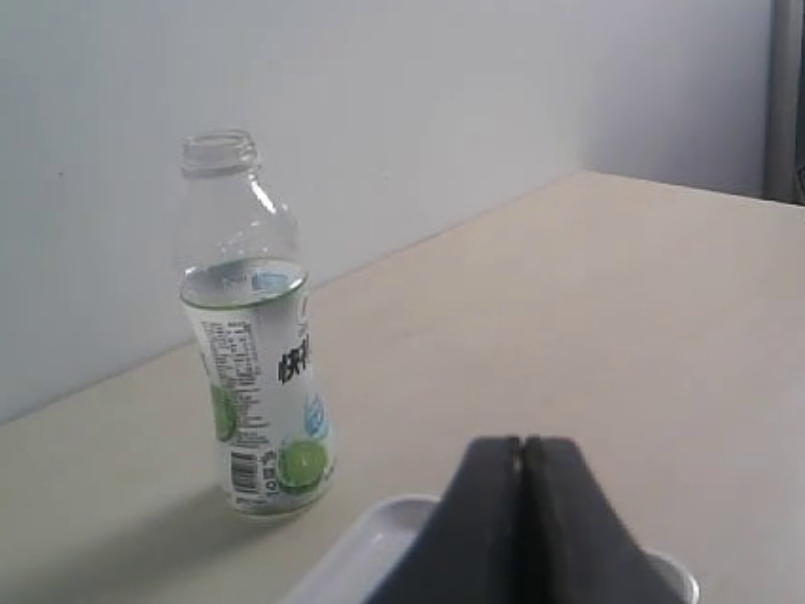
Down or up in the picture: which way must the label go to end up at the bottle? Up.
Quick check: is the bottle less than 0.9 inches wide? No.
